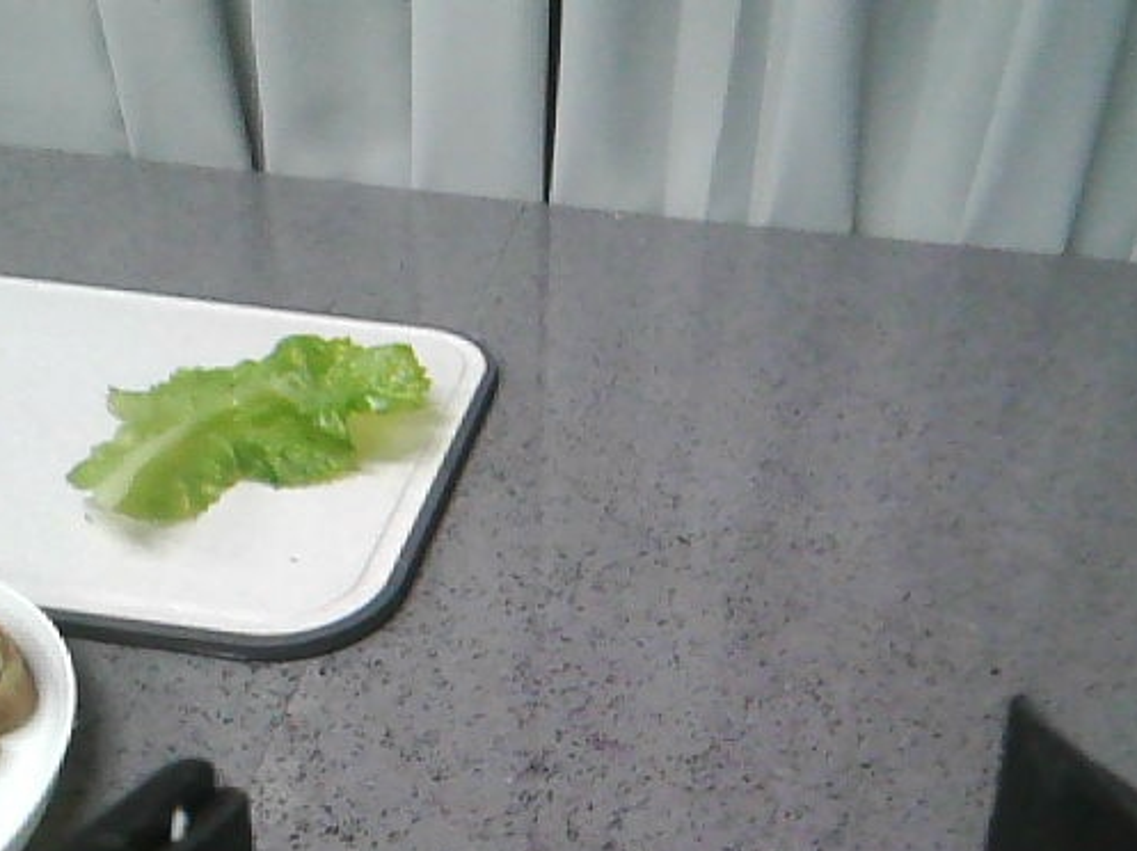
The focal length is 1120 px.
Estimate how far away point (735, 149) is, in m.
0.718
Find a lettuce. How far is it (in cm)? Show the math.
Location: (275, 417)
Edge pixels: (70, 479), (425, 373)
Size in the image = sqrt((425 - 70)^2 + (479 - 373)^2) = 370 px
Real size ≈ 14.7 cm
Distance from the camera = focal length * real size / size in the image = 1120 * 14.7 / 370 = 44.5 cm
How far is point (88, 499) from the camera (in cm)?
44.2
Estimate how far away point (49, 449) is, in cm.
46.9
